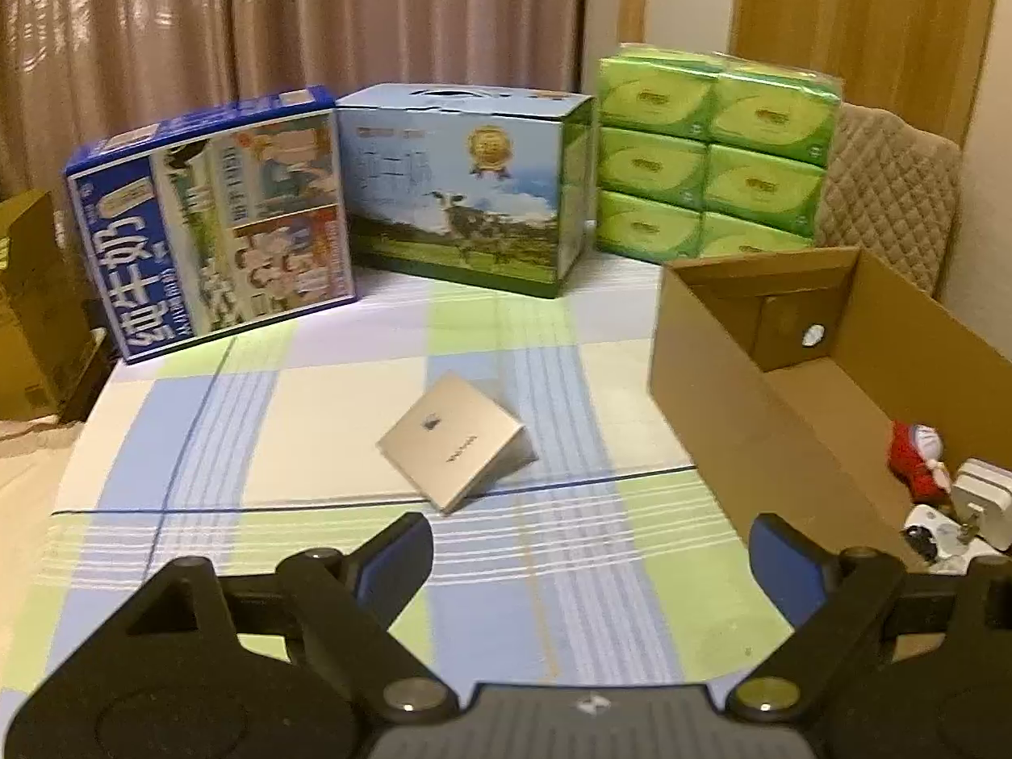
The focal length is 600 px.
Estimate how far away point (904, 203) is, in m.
0.83
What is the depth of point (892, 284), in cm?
48.3
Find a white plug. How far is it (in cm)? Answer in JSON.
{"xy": [989, 502], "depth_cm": 35.6}
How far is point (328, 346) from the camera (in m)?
0.55
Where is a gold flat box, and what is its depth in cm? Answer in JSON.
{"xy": [456, 442], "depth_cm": 43.2}
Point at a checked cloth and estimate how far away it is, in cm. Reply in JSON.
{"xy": [286, 430], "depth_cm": 45.8}
